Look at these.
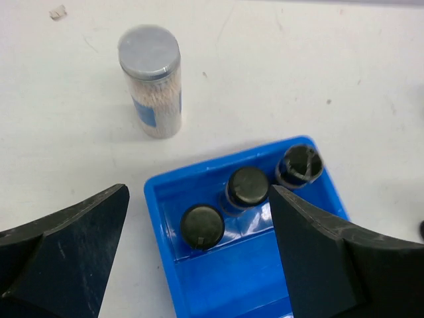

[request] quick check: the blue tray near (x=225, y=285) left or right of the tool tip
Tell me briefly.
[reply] From what I can see, right.
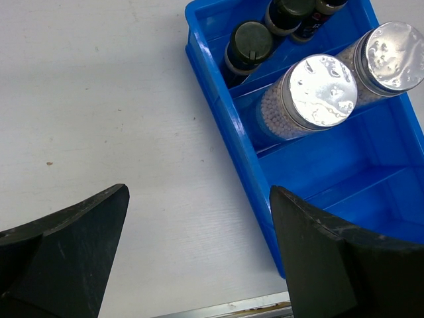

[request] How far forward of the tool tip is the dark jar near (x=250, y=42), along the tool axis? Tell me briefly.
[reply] Something like 15.1 cm.
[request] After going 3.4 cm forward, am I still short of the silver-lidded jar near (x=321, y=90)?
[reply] Yes
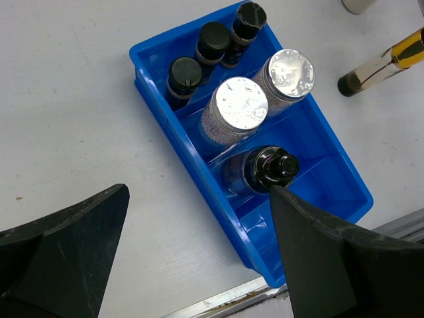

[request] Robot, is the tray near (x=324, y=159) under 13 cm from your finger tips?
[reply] No
